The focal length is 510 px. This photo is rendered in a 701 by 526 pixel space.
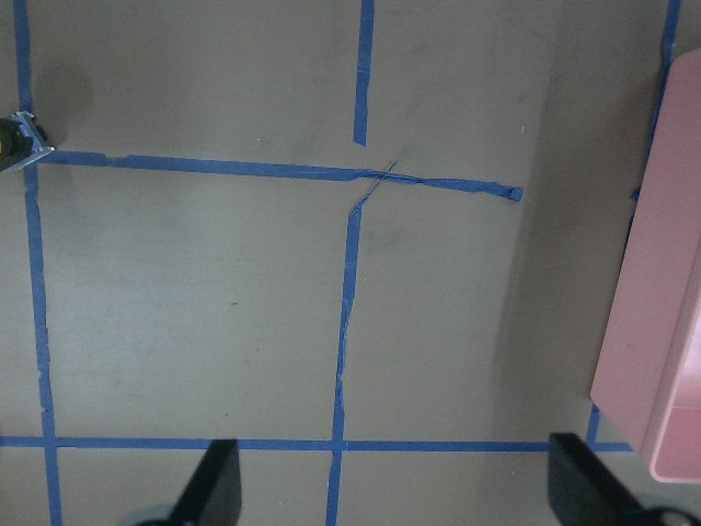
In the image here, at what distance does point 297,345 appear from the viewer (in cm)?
42.5

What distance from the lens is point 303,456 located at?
17.67 inches

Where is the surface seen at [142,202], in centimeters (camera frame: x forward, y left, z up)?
(38.7, 15.9, 4.8)

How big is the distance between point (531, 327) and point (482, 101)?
7.64 inches

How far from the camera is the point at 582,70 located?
1.288 feet

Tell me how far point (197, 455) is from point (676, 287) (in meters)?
0.401

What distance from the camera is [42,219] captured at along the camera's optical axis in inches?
15.07

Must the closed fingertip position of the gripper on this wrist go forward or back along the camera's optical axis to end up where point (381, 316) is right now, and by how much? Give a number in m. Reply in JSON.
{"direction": "forward", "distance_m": 0.265}

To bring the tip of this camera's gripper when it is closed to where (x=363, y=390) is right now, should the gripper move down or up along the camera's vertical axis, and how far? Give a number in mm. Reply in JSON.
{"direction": "down", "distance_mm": 51}

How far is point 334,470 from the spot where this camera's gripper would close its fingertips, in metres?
0.322

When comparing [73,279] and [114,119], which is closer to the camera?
[114,119]

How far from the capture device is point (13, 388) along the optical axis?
0.411m

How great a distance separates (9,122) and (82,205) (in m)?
0.072

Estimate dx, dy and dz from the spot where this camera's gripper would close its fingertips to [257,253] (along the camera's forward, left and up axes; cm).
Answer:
(24.3, 8.7, 6.7)

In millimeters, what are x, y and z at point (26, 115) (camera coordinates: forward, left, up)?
(364, 233, 107)

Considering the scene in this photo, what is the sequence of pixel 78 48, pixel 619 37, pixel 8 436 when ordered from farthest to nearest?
pixel 8 436 > pixel 619 37 > pixel 78 48

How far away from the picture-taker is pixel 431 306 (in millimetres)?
427

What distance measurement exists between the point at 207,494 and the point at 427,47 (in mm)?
351

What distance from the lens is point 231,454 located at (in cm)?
13.7

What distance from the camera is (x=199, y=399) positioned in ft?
1.403

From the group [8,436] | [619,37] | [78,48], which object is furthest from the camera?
[8,436]

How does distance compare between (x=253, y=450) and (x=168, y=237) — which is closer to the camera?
(x=168, y=237)

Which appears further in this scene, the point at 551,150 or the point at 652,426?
the point at 551,150

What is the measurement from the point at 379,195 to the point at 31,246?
27.0 cm

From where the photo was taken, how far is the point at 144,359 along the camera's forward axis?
41.6 centimetres

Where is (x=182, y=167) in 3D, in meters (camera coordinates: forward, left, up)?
(0.383, 0.128, 0.074)

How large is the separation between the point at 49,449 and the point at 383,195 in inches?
13.82
